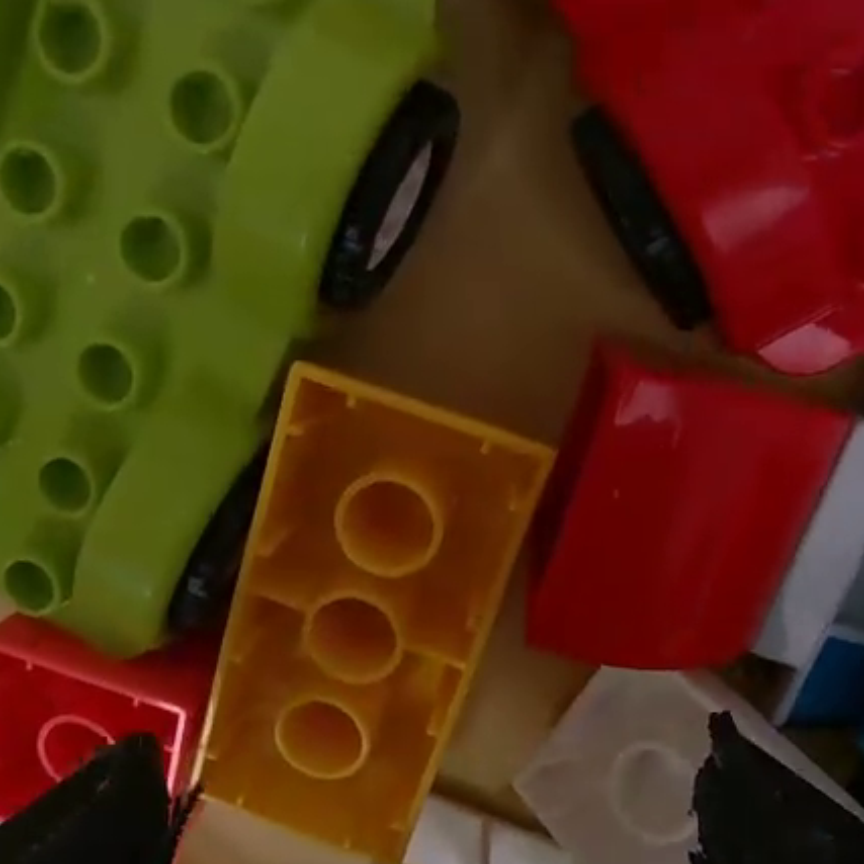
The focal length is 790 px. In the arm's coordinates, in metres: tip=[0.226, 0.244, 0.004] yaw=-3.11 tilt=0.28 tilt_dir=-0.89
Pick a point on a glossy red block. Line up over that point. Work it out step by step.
Glossy red block: pixel (680, 508)
Going straight down, the gripper lands at: (438, 743)
Gap right in the image: about 0.028 m
Gap up in the image: about 0.033 m
Image right, in the arm's axes = (cos(yaw), sin(yaw)) = (cos(-3.11), sin(-3.11)) = (-1.000, -0.032)
Image up, in the arm's axes = (-sin(yaw), cos(yaw)) = (0.032, -1.000)
Move = gap right * image right + gap up * image up = 0.028 * (-1.000, -0.032) + 0.033 * (0.032, -1.000) = (-0.027, -0.034) m
Goal = tip + move = (0.226, 0.244) + (-0.027, -0.034) = (0.199, 0.210) m
Distance to move = sqrt((-0.027)^2 + (-0.034)^2) = 0.043 m
Lined up already (within 0.02 m)? 0.043 >= 0.02, so no
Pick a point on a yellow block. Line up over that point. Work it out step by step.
Yellow block: pixel (357, 634)
Going straight down, the gripper lands at: (438, 743)
Gap right in the image: about -0.011 m
Gap up in the image: about 0.013 m
Image right, in the arm's axes = (cos(yaw), sin(yaw)) = (cos(-3.11), sin(-3.11)) = (-1.000, -0.032)
Image up, in the arm's axes = (-sin(yaw), cos(yaw)) = (0.032, -1.000)
Move = gap right * image right + gap up * image up = -0.011 * (-1.000, -0.032) + 0.013 * (0.032, -1.000) = (0.011, -0.013) m
Goal = tip + move = (0.226, 0.244) + (0.011, -0.013) = (0.237, 0.231) m
Distance to move = sqrt(0.011^2 + (-0.013)^2) = 0.017 m
Lined up already (within 0.02 m)? 0.017 < 0.02, so yes
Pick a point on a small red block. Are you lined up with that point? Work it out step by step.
Small red block: pixel (85, 725)
Going straight down, the gripper lands at: (438, 743)
Gap right in the image: about -0.053 m
Gap up in the image: about -0.004 m
Image right, in the arm's axes = (cos(yaw), sin(yaw)) = (cos(-3.11), sin(-3.11)) = (-1.000, -0.032)
Image up, in the arm's axes = (-sin(yaw), cos(yaw)) = (0.032, -1.000)
Move = gap right * image right + gap up * image up = -0.053 * (-1.000, -0.032) + (-0.004) * (0.032, -1.000) = (0.053, 0.006) m
Goal = tip + move = (0.226, 0.244) + (0.053, 0.006) = (0.279, 0.250) m
Distance to move = sqrt(0.053^2 + 0.006^2) = 0.053 m
Lined up (within 0.02 m)? 0.053 >= 0.02, so no
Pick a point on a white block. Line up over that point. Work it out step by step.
White block: pixel (630, 792)
Going straight down, the gripper lands at: (438, 743)
Gap right in the image: about 0.026 m
Gap up in the image: about -0.009 m
Image right, in the arm's axes = (cos(yaw), sin(yaw)) = (cos(-3.11), sin(-3.11)) = (-1.000, -0.032)
Image up, in the arm's axes = (-sin(yaw), cos(yaw)) = (0.032, -1.000)
Move = gap right * image right + gap up * image up = 0.026 * (-1.000, -0.032) + (-0.009) * (0.032, -1.000) = (-0.026, 0.008) m
Goal = tip + move = (0.226, 0.244) + (-0.026, 0.008) = (0.200, 0.252) m
Distance to move = sqrt((-0.026)^2 + 0.008^2) = 0.027 m
Lined up already (within 0.02 m)? 0.027 >= 0.02, so no
